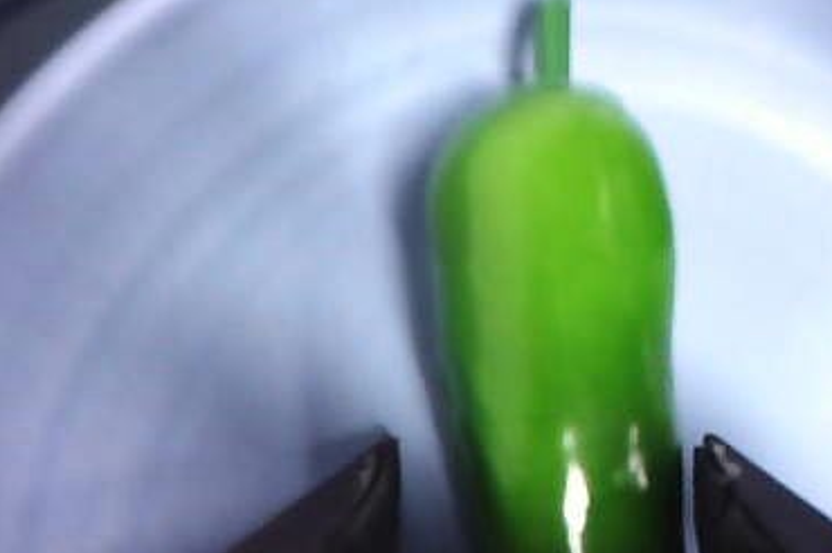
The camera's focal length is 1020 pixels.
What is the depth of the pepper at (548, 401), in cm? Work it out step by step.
Physical size: about 2.9 cm
Opposite edges: (449, 410), (673, 390)
Size in pixels = sqrt((673 - 449)^2 + (410 - 390)^2) = 225 px
Distance from the camera = focal length * physical size / size in pixels = 1020 * 2.9 / 225 = 13.1 cm
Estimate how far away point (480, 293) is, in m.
0.13
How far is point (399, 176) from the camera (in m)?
0.16
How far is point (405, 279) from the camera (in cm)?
15.5
